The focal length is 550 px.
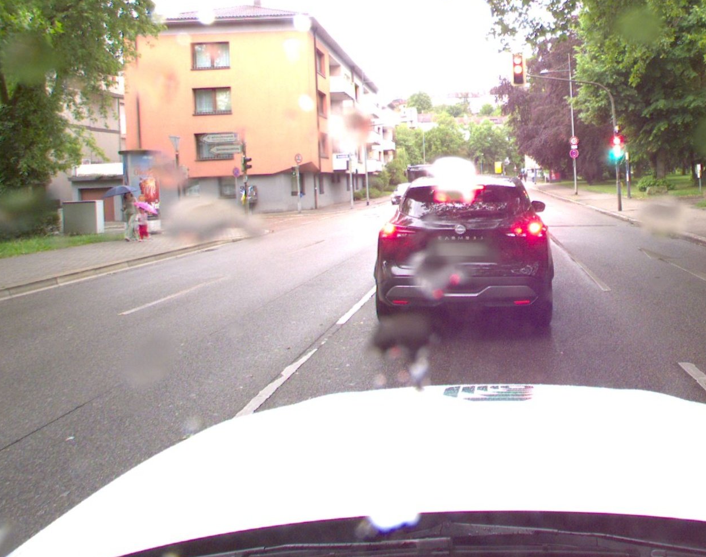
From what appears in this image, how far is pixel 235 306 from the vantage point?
7.75 meters

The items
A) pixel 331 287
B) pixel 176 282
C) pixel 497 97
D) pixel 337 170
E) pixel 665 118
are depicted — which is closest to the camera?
pixel 331 287

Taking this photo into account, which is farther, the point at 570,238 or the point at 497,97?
the point at 497,97

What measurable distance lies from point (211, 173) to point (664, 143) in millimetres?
27575

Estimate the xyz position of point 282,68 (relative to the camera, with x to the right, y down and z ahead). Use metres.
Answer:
(-4.28, -12.67, 34.07)

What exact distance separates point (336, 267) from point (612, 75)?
82.5ft

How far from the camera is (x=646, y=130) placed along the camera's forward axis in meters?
30.1

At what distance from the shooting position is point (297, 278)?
968 centimetres

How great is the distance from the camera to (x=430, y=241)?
531 centimetres

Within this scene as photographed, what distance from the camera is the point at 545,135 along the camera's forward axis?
49.7m

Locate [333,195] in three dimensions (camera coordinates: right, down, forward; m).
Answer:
(-1.23, -6.06, 41.84)

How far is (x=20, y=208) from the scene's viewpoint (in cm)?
2023

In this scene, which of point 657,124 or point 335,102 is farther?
point 335,102

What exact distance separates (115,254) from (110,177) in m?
24.7

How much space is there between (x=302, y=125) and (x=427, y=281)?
30815mm

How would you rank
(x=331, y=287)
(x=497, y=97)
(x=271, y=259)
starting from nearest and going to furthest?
(x=331, y=287)
(x=271, y=259)
(x=497, y=97)

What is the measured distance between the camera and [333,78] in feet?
128

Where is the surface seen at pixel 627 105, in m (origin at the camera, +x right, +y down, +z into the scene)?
(16.93, -10.33, 30.55)

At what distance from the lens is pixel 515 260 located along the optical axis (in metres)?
5.10

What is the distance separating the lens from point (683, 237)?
40.9 ft

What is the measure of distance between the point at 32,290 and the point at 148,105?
90.8 ft

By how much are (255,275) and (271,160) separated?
25885mm

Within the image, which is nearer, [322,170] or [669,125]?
[669,125]
